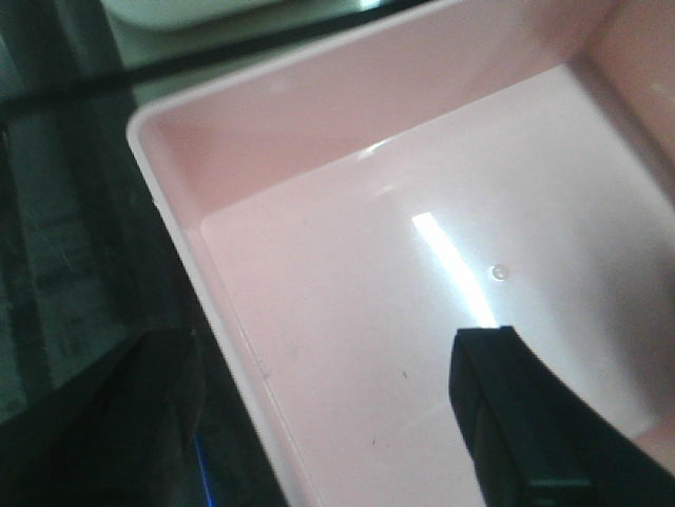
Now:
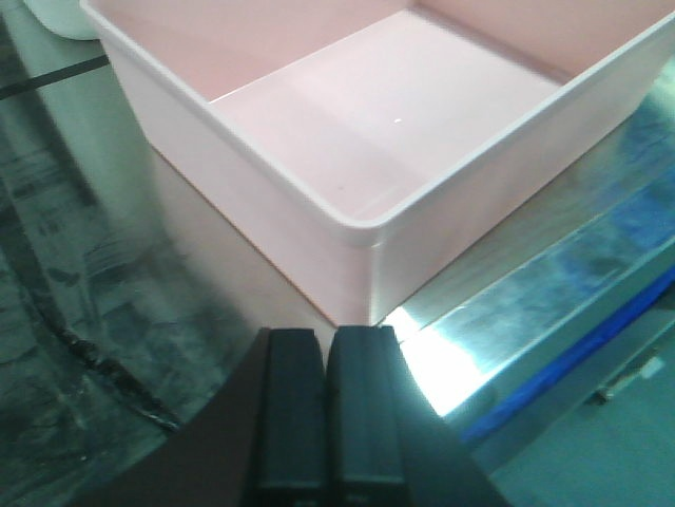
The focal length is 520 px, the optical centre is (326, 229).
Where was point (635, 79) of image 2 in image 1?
out of view
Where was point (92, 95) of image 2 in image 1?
hidden
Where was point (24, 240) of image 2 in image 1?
[41, 360]
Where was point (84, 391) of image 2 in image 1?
out of view
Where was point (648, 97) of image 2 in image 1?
out of view
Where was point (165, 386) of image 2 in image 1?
out of view
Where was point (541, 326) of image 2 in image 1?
out of view
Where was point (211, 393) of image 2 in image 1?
out of view
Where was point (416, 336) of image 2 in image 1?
out of view
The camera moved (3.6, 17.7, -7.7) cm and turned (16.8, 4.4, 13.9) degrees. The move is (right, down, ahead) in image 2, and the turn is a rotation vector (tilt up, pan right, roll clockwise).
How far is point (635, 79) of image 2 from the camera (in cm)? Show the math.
In image 1: out of view, so can't triangulate
Depth by eye ≈ 30.9 cm
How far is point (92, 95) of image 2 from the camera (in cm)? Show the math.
In image 1: hidden, so can't triangulate
Depth by eye ≈ 40.3 cm
